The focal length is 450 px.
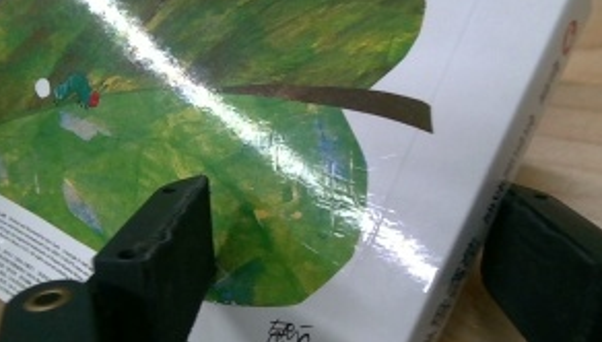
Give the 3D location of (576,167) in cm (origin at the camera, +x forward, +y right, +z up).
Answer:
(11.5, 7.2, 0.1)

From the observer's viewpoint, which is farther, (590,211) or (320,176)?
(590,211)

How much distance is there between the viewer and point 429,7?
0.282 ft

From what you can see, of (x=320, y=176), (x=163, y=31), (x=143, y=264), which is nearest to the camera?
(x=143, y=264)

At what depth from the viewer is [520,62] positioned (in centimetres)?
7.7

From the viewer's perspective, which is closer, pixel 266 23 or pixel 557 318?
pixel 557 318

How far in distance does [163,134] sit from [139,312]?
0.049 metres

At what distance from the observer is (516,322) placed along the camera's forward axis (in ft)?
0.256

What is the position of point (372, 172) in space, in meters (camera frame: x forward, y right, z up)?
(0.083, 0.013, 0.000)

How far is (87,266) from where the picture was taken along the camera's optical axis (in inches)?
4.06

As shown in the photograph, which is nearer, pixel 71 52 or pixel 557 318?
pixel 557 318

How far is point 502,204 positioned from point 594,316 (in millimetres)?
26

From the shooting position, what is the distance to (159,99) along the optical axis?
10.6 cm

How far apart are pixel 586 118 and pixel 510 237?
2.55 inches

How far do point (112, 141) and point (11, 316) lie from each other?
0.221 ft

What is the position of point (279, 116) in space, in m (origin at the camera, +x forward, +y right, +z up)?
(0.092, -0.004, 0.011)

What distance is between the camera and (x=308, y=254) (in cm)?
8.4

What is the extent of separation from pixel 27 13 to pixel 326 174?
106 millimetres

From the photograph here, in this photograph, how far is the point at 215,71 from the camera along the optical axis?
10.0cm

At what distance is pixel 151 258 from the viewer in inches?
2.54

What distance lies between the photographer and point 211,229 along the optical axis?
90 millimetres

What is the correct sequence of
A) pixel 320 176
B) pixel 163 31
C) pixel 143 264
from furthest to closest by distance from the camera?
1. pixel 163 31
2. pixel 320 176
3. pixel 143 264
